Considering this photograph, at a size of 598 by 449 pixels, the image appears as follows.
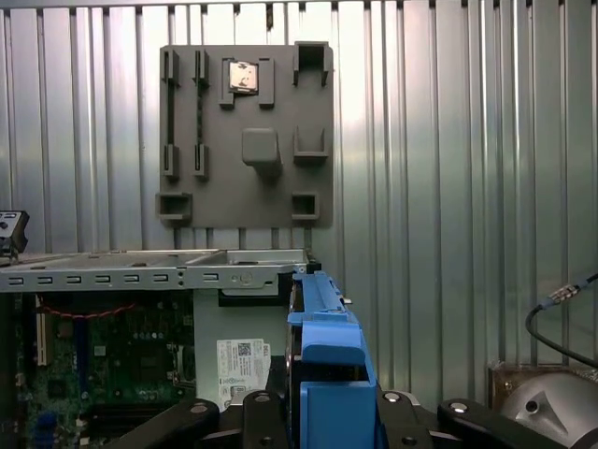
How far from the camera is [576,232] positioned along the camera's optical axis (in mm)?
451

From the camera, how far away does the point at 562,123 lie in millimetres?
449

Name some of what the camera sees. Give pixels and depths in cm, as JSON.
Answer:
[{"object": "grey moulded fixture plate", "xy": [248, 140], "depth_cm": 30.4}]

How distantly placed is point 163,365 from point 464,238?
0.392 metres

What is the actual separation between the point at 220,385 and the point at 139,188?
26.7 centimetres

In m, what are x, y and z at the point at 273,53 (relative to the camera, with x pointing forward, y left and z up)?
(0.439, 0.031, 0.209)

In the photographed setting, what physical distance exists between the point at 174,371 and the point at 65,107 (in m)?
0.345

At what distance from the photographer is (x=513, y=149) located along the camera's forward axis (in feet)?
1.476

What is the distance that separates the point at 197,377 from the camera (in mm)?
294

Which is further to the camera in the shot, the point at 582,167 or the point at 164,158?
the point at 582,167

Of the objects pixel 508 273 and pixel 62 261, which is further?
pixel 508 273

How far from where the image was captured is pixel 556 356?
1.492ft

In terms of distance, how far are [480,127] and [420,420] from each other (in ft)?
1.424

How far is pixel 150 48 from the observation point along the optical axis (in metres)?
0.445

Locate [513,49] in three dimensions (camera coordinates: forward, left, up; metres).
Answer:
(0.449, -0.263, 0.221)

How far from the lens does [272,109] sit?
1.445 ft

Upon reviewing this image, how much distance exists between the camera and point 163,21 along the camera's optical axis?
1.458ft
